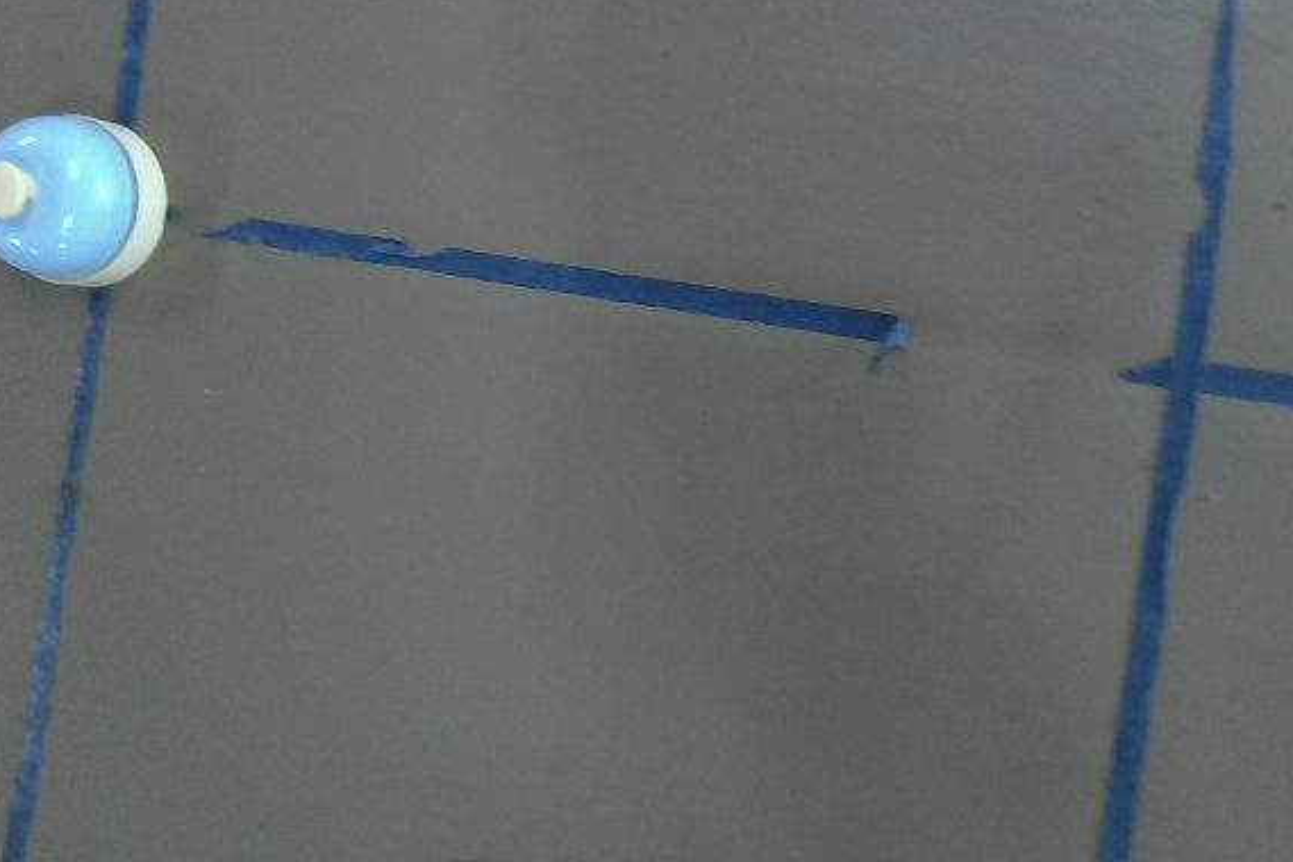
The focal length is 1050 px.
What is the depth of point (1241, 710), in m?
0.33
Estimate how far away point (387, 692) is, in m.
0.38
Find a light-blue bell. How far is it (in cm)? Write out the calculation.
Position in the image: (73, 180)
Edges: (77, 117), (77, 285)
Span in pixels = 285 - 117 = 168 px
Actual span ~ 6.1 cm
Depth = focal length * actual span / span in pixels = 1050 * 6.1 / 168 = 38.1 cm
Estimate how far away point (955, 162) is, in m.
0.35
